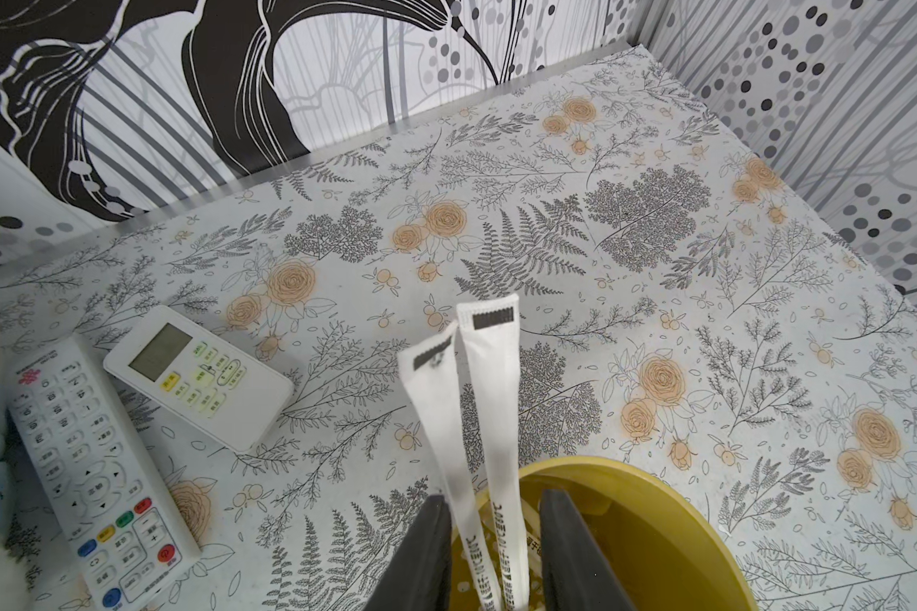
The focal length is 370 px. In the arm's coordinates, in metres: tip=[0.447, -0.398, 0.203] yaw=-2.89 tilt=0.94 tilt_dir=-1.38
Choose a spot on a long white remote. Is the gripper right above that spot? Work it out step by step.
Long white remote: at (128, 538)
Going straight down, the gripper lands at: (469, 501)
Error right in the picture ≈ -0.206 m
Error up in the picture ≈ -0.018 m
Picture right, in the arm's axes = (cos(yaw), sin(yaw)) = (cos(-2.89), sin(-2.89)) = (-0.969, -0.249)
Picture up, in the arm's axes = (-sin(yaw), cos(yaw)) = (0.249, -0.969)
Move = error right × picture right + error up × picture up = -0.206 × (-0.969, -0.249) + (-0.018) × (0.249, -0.969) = (0.195, 0.069) m
Target = tip + move = (0.447, -0.398) + (0.195, 0.069) = (0.642, -0.329) m
Distance to move = √(0.195² + 0.069²) = 0.207 m
Lined up (within 0.02 m)? 0.207 ≥ 0.02, so no
